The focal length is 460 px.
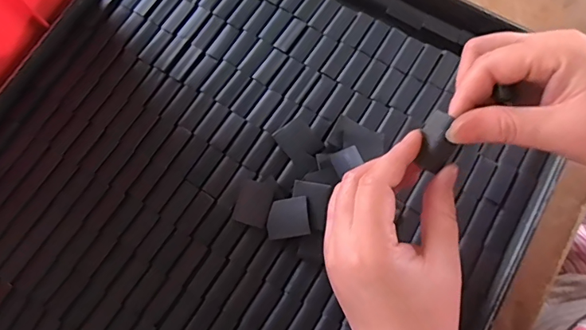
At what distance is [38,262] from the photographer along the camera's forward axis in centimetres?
32.8

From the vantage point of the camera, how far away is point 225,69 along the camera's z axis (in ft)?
1.19

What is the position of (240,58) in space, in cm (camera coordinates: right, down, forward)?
(-4.2, -8.5, 36.4)

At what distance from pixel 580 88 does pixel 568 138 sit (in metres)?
0.03

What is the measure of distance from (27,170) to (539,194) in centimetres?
37.7

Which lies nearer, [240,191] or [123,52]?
[240,191]

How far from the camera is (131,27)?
375 millimetres

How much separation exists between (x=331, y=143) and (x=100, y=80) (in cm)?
18.8

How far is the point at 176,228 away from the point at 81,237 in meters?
0.07

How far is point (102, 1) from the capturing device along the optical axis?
38.4 centimetres

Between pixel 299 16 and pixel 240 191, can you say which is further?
pixel 299 16

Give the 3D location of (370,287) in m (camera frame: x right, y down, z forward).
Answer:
(0.039, 0.062, 0.232)

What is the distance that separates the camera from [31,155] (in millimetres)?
348

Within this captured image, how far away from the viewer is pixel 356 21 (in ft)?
1.22

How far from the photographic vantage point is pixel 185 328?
31.4cm

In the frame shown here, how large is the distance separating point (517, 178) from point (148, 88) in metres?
0.29

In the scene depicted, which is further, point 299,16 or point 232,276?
point 299,16

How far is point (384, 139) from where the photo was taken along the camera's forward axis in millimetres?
342

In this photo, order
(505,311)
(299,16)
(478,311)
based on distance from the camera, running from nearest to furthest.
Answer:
(478,311) < (505,311) < (299,16)

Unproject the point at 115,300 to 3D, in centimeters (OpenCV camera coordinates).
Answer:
(-12.1, 9.2, 31.1)

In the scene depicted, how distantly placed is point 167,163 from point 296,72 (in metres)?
0.12

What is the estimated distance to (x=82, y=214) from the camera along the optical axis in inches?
13.20

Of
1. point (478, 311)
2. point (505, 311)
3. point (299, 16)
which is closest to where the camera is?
point (478, 311)
